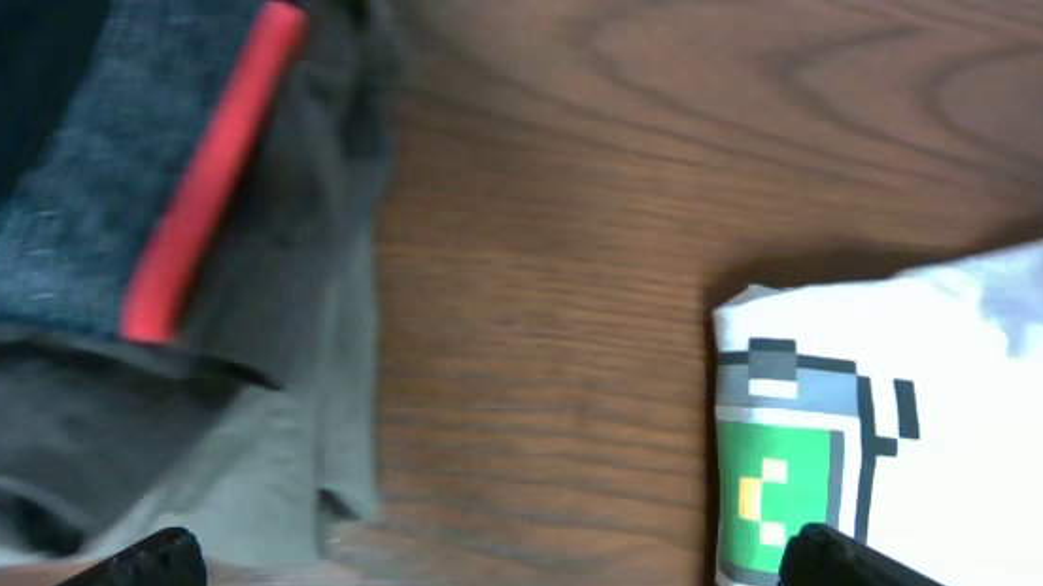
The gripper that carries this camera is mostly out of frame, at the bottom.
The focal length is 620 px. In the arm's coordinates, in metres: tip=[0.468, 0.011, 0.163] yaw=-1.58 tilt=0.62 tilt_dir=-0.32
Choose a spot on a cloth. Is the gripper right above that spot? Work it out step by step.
Cloth: pixel (900, 409)
Where the gripper would land: (406, 472)
Error right in the image ≈ 0.242 m
Error up in the image ≈ 0.030 m
Image right, in the arm's axes = (cos(yaw), sin(yaw)) = (cos(-1.58), sin(-1.58)) = (-0.009, -1.000)
Image up, in the arm's axes = (-sin(yaw), cos(yaw)) = (1.000, -0.009)
Move = error right × image right + error up × image up = 0.242 × (-0.009, -1.000) + 0.030 × (1.000, -0.009) = (0.028, -0.242) m
New position = tip + move = (0.468, 0.011) + (0.028, -0.242) = (0.496, -0.231) m
Distance to move = √(0.028² + (-0.242)²) = 0.244 m
Lined up (within 0.02 m)? 0.244 ≥ 0.02, so no
